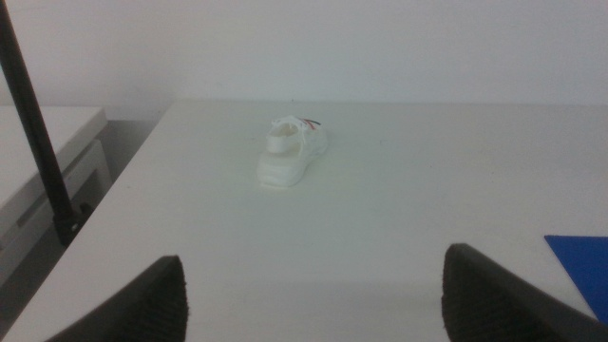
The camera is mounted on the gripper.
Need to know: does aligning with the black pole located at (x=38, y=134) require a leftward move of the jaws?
Yep.
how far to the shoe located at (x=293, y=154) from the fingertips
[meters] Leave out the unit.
0.356
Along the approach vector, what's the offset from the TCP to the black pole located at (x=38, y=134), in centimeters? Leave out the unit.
31.8
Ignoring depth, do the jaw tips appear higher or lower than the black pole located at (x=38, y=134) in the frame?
Lower.
